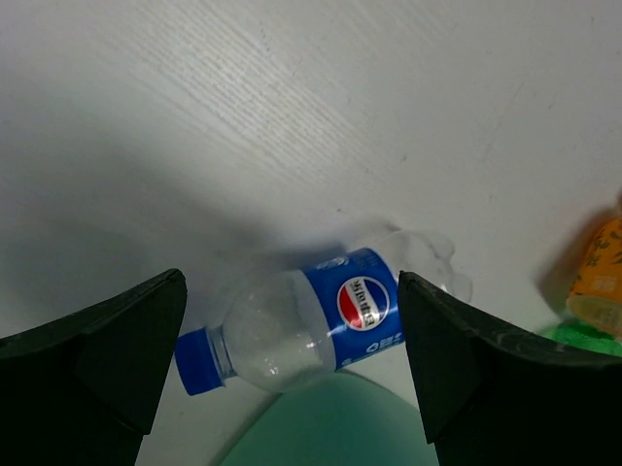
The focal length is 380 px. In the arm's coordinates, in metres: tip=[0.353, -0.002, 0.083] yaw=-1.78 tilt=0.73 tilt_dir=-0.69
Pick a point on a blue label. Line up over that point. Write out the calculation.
Blue label: pixel (355, 286)
Where the gripper would land: (248, 238)
Offset right in the image ≈ 0.043 m
Offset up in the image ≈ -0.019 m
Image right, in the arm's axes = (cos(yaw), sin(yaw)) = (cos(-1.78), sin(-1.78)) = (-0.208, -0.978)
Image up, in the arm's axes = (-sin(yaw), cos(yaw)) = (0.978, -0.208)
Move = offset right · image right + offset up · image up = 0.043 · (-0.208, -0.978) + (-0.019) · (0.978, -0.208) = (-0.028, -0.038) m
Goal = tip + move = (0.353, -0.002) + (-0.028, -0.038) = (0.325, -0.040) m
Length of the move = √((-0.028)² + (-0.038)²) = 0.047 m
Lined up before moving (within 0.02 m)? 0.047 ≥ 0.02, so no
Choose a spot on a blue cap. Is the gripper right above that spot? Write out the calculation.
Blue cap: pixel (197, 366)
Where the gripper would land: (248, 238)
Offset right in the image ≈ -0.035 m
Offset up in the image ≈ -0.053 m
Image right, in the arm's axes = (cos(yaw), sin(yaw)) = (cos(-1.78), sin(-1.78)) = (-0.208, -0.978)
Image up, in the arm's axes = (-sin(yaw), cos(yaw)) = (0.978, -0.208)
Move = offset right · image right + offset up · image up = -0.035 · (-0.208, -0.978) + (-0.053) · (0.978, -0.208) = (-0.045, 0.045) m
Goal = tip + move = (0.353, -0.002) + (-0.045, 0.045) = (0.308, 0.043) m
Length of the move = √((-0.045)² + 0.045²) = 0.064 m
Lined up (within 0.02 m)? 0.064 ≥ 0.02, so no
